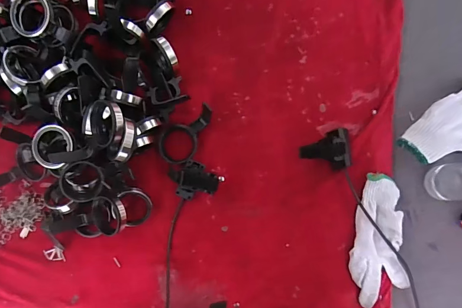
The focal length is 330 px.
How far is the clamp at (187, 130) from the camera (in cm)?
59.8
